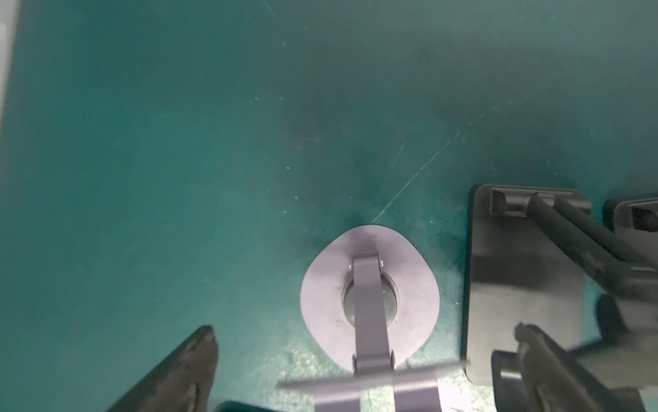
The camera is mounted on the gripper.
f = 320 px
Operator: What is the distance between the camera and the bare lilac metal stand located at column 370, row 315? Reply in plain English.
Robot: The range from the camera to the bare lilac metal stand located at column 370, row 315 is 6.8 inches.
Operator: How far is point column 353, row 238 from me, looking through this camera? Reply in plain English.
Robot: From the viewpoint of this photo, point column 353, row 238 is 8.2 inches away.
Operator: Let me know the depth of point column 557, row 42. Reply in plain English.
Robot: Point column 557, row 42 is at a depth of 7.1 inches.
